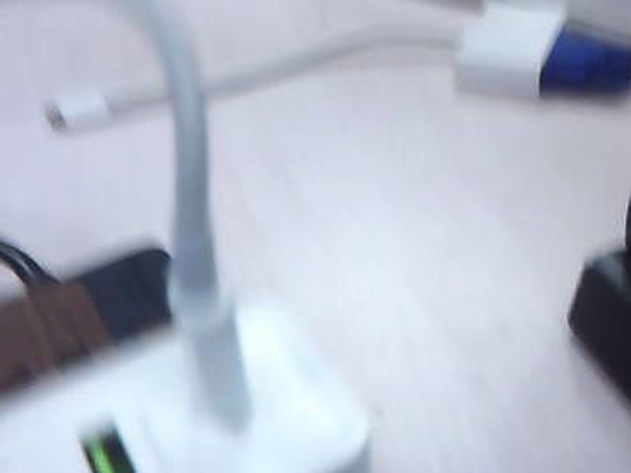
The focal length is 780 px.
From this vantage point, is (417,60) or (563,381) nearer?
(563,381)

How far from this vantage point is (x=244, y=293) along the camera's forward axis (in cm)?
27.7

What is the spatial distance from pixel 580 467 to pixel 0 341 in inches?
6.33

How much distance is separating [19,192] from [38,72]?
0.12 m

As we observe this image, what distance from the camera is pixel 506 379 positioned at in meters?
0.23

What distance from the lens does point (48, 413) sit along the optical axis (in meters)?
0.10

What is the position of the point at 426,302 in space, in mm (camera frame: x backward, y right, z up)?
(-262, 37, -22)

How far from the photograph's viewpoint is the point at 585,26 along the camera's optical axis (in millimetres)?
390

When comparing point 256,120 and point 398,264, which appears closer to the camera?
point 398,264

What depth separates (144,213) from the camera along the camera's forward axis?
0.32 metres

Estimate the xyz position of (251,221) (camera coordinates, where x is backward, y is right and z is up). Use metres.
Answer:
(-0.309, -0.025, 0.006)

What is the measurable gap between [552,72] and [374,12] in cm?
13.6

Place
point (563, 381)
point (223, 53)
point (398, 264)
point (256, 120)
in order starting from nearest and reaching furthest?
1. point (563, 381)
2. point (398, 264)
3. point (256, 120)
4. point (223, 53)

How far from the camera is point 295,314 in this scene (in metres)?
0.27

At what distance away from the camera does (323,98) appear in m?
0.38

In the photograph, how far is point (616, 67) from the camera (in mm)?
343

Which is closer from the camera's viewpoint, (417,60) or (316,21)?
(417,60)

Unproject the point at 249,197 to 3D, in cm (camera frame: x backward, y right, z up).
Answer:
(-32.1, -2.7, 1.6)

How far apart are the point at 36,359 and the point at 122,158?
6.26 inches

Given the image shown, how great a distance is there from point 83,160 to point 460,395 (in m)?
0.21

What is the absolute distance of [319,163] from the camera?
1.098ft

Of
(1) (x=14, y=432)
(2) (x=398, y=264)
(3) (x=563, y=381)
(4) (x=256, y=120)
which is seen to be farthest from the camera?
(4) (x=256, y=120)
